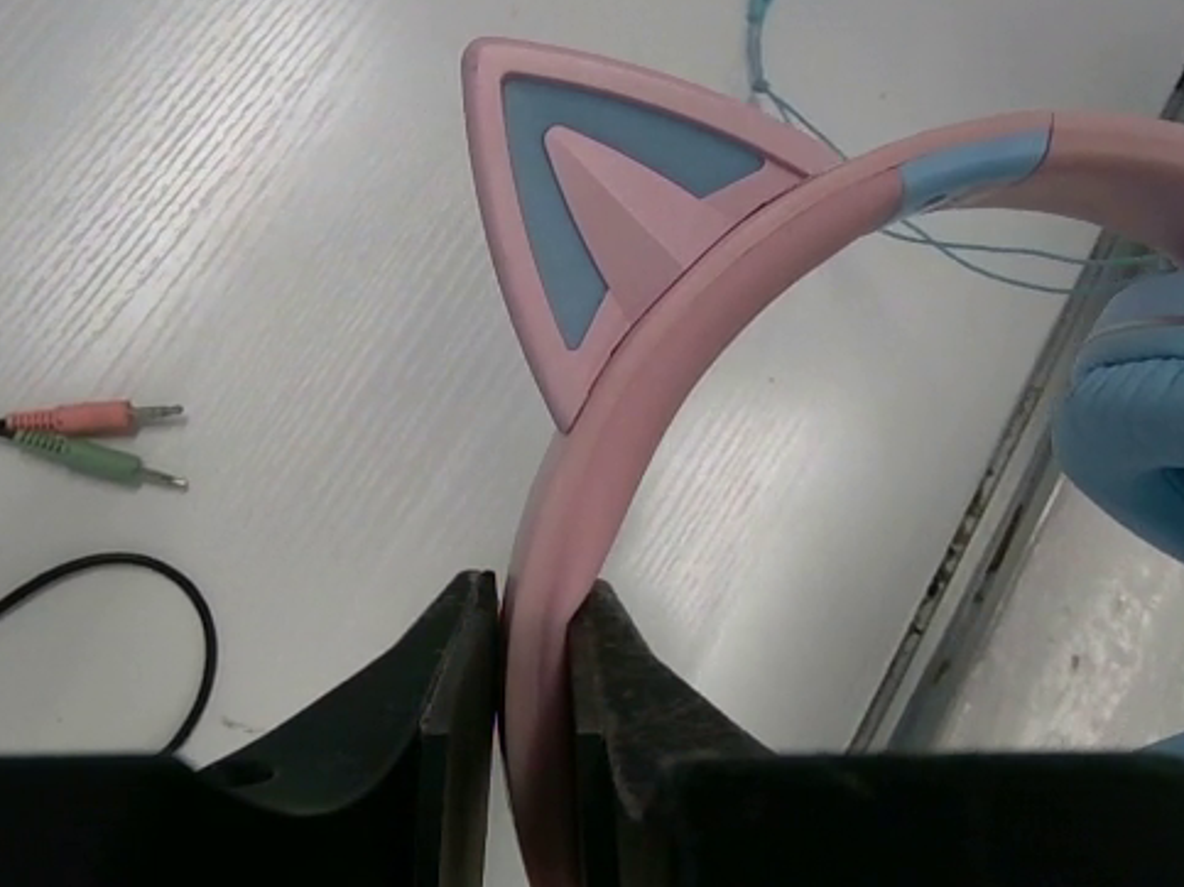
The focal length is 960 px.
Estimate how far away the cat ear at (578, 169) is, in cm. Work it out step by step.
Actual size: about 4.0 cm
Endpoints: (465, 54), (680, 273)
Size in the image = sqrt((680 - 465)^2 + (273 - 54)^2) = 307 px
Depth = focal length * actual size / size in the image = 960 * 4.0 / 307 = 12.5 cm
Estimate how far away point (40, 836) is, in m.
0.032
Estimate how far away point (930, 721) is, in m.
0.363
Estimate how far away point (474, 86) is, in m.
0.125
